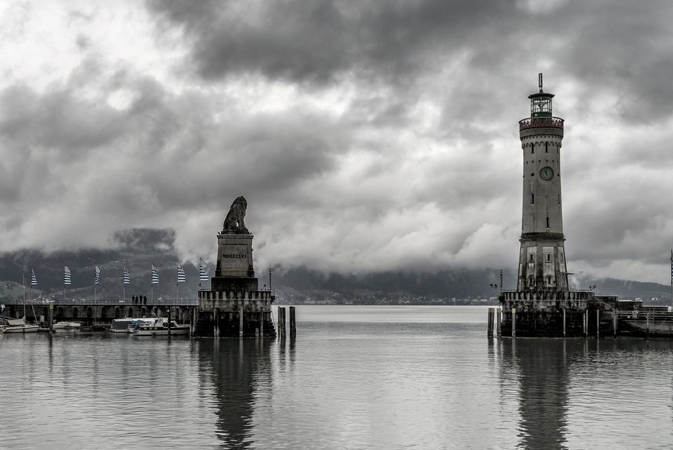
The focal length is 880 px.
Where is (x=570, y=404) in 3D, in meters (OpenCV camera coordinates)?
(11.38, 8.71, 43.56)

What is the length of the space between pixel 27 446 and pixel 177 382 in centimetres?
2188

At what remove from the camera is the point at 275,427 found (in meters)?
36.8

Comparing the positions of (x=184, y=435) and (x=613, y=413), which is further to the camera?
(x=613, y=413)

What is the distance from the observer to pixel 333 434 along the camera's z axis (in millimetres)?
35048

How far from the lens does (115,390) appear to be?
161ft

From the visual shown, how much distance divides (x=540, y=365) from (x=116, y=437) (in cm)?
3995

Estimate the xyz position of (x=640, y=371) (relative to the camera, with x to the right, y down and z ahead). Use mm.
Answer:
(20370, 9803, 60036)

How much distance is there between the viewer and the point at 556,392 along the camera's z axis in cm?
4910

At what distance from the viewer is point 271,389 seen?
166ft

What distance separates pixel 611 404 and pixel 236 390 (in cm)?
1995

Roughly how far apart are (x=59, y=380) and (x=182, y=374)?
308 inches

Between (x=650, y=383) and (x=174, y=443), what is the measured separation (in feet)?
103

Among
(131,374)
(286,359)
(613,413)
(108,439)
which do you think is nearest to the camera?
(108,439)

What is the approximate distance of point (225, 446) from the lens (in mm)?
32406

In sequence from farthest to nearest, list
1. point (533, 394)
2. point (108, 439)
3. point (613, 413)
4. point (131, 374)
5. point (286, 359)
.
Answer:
point (286, 359) → point (131, 374) → point (533, 394) → point (613, 413) → point (108, 439)

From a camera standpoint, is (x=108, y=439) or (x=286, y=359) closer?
(x=108, y=439)

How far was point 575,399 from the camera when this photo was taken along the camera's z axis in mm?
45364

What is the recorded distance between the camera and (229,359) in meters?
71.1

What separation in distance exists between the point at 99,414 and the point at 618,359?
44.2 meters

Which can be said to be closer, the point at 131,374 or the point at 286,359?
the point at 131,374

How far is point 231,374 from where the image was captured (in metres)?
58.7

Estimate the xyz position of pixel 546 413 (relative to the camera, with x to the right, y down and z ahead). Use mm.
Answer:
(9555, 8591, 40773)
